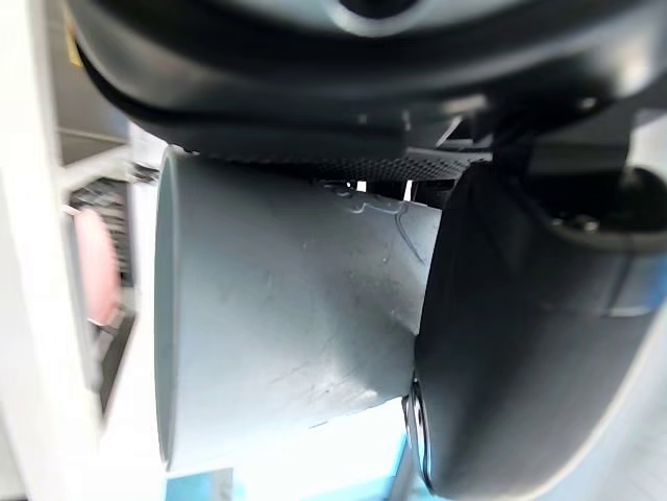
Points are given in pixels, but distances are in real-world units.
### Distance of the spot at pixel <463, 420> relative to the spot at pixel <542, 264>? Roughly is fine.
Roughly 4 cm.

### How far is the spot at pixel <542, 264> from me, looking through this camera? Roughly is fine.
That's 4 cm.

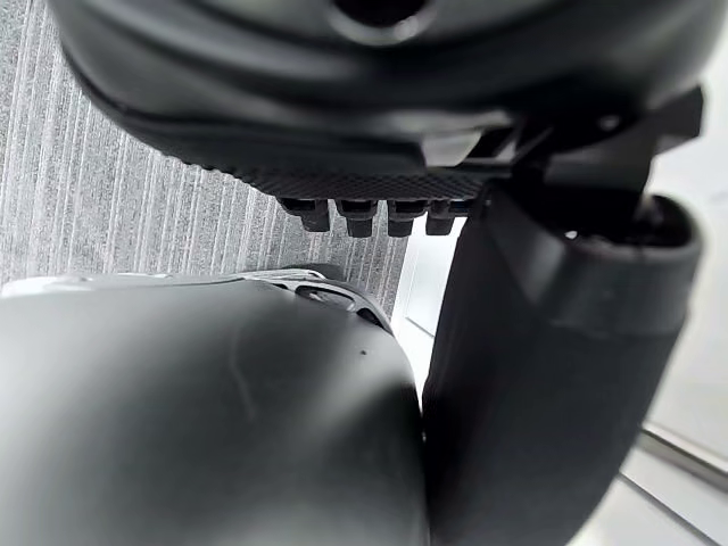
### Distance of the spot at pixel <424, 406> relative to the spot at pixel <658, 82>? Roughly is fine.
Roughly 7 cm.

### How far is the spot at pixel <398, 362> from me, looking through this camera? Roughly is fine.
That's 9 cm.

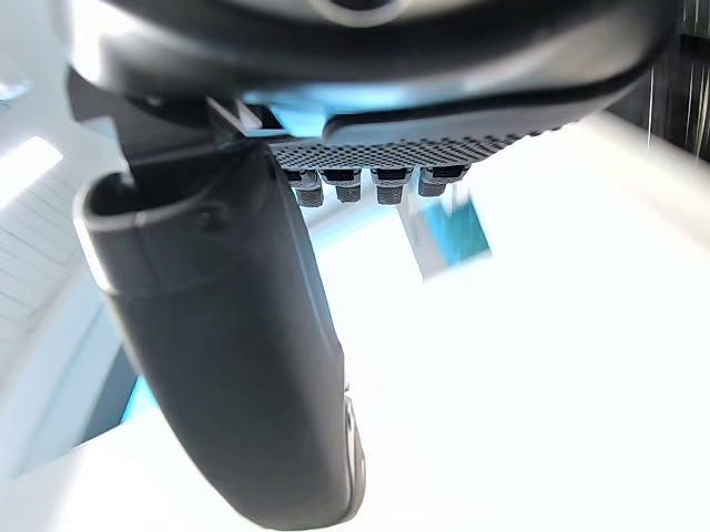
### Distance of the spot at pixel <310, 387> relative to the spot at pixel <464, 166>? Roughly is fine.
Roughly 7 cm.

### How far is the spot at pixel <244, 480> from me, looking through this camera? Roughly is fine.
That's 7 cm.

